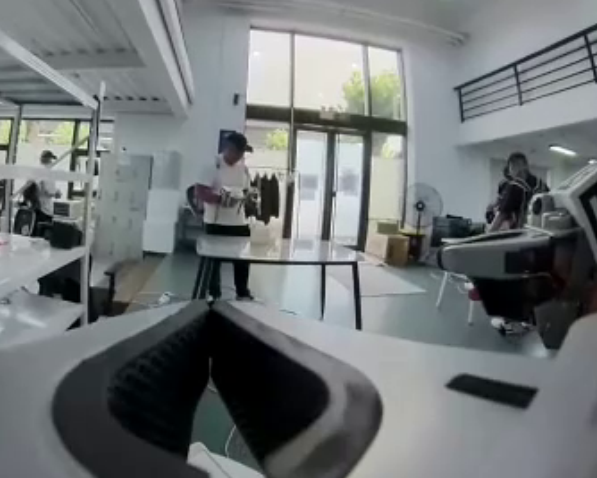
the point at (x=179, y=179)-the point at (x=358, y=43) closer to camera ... The point at (x=179, y=179)
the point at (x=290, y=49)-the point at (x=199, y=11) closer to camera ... The point at (x=199, y=11)
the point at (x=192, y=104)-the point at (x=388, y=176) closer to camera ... The point at (x=192, y=104)
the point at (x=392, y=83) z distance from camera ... 5.6 m
